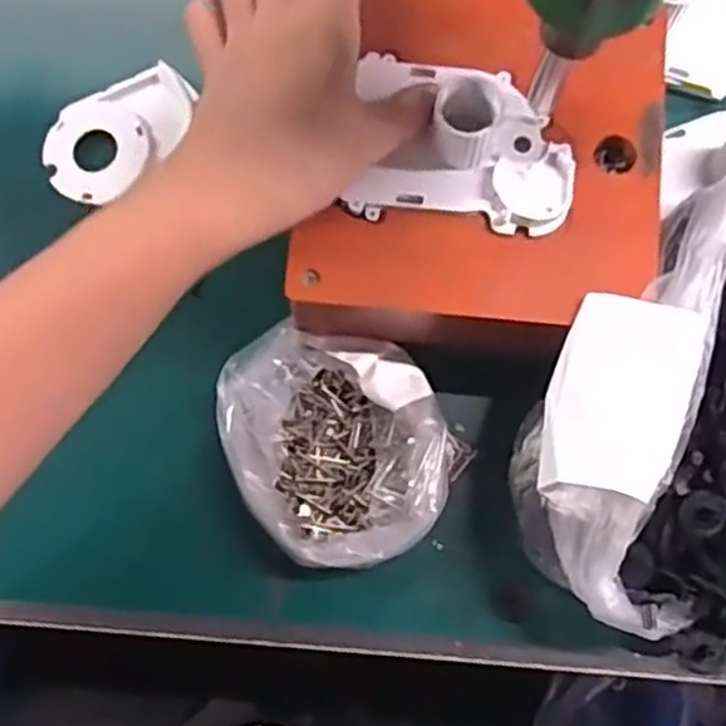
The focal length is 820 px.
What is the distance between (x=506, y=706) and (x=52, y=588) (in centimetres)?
31.8

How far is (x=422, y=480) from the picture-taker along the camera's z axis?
0.358m

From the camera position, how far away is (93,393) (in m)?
0.304

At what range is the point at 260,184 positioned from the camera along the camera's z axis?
0.302 meters

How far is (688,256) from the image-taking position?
34.1 cm

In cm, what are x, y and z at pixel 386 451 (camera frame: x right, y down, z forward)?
(1.0, 4.3, 37.7)

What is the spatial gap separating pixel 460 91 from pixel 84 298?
0.553 feet

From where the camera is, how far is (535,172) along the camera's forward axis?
349 millimetres

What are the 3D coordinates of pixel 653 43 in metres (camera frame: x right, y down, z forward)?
(0.122, -0.132, 0.364)

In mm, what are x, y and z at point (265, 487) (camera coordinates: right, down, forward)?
(-45, 59, 368)

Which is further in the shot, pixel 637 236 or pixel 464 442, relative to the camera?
pixel 464 442

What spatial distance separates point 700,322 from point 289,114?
177 millimetres

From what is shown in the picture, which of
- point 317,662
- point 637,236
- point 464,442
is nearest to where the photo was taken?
point 637,236

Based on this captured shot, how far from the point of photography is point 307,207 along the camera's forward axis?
1.034 feet

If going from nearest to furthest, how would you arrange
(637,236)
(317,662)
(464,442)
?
(637,236) → (464,442) → (317,662)

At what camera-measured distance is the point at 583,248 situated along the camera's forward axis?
13.44 inches

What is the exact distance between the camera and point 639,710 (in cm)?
52.2

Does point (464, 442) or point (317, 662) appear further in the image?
point (317, 662)

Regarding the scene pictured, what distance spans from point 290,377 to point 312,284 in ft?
0.195

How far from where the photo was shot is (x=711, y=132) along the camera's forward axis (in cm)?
42.1

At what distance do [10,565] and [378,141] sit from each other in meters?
0.250

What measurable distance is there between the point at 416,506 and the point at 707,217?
0.559 ft
